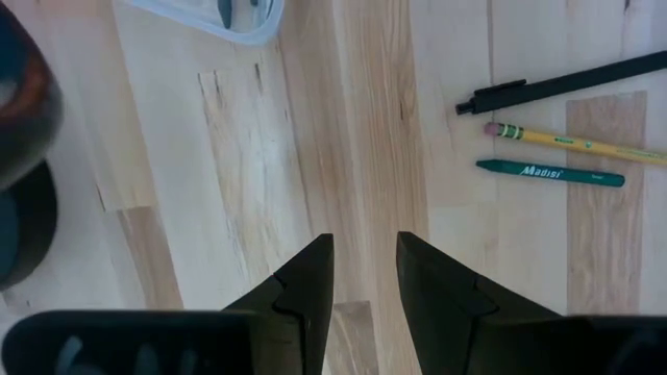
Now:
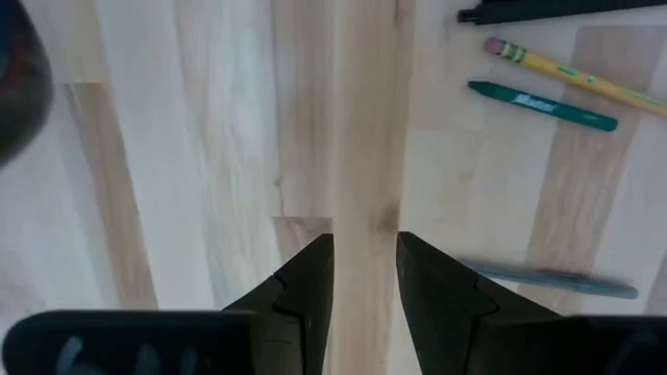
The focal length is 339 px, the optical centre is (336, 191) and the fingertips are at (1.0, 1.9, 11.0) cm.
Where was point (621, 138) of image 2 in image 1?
[632, 191]
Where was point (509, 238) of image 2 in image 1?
[547, 293]
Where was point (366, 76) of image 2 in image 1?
[382, 169]
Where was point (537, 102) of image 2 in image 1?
[543, 171]
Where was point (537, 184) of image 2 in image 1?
[561, 243]
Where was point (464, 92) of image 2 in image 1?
[474, 171]
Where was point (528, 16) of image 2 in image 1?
[519, 101]
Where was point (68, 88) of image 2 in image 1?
[121, 213]
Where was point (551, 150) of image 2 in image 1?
[568, 211]
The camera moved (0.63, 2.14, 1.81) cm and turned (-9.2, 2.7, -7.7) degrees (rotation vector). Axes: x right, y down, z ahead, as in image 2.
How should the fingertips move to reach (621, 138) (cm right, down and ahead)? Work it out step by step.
Match in image 1: (632, 191)
Lens distortion: small
Without the rotation = (632, 191) rotated by (9.2, -2.7, 7.7) degrees = (607, 175)
Shift in y = 175 − 138 = 37 px
Pixels from centre = 175 − 191 = -16 px
Depth = (focal length × move down − pixels from centre × move ahead) ÷ shift = (339 × 2.14 − (-16) × 1.81) ÷ 37 = (725.46 − (-28.96)) ÷ 37 = 754.42 ÷ 37 = 20.4 cm
Right of the camera ≈ 17.5 cm
Down from the camera ≈ -3.2 cm
Offset = (right, down, depth) − fingertips = (17.5, -3.2, 20.4) − (1.0, 1.9, 11.0) = (16.5, -5.1, 9.4) cm
If I closed now, would that point be between the fingertips? no
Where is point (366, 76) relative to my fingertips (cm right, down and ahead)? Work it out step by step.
Match in image 1: (382, 169)
Lens distortion: small
Without the rotation = (382, 169) rotated by (9.2, -2.7, 7.7) degrees = (373, 119)
Shift in y = 119 − 76 = 43 px
Pixels from centre = 119 − 191 = -72 px
Depth = (focal length × move down − pixels from centre × move ahead) ÷ shift = (339 × 2.14 − (-72) × 1.81) ÷ 43 = (725.46 − (-130.32)) ÷ 43 = 855.78 ÷ 43 = 19.9 cm
Right of the camera = (x − centre x) × depth ÷ focal length = (366 − 336) × 19.9 ÷ 339 = 1.8 cm
Down from the camera = (y − centre y) × depth ÷ focal length = (76 − 191) × 19.9 ÷ 339 = -6.8 cm
Offset = (right, down, depth) − fingertips = (1.8, -6.8, 19.9) − (1.0, 1.9, 11.0) = (0.8, -8.7, 8.9) cm
If I closed now, would that point be between the fingertips? no
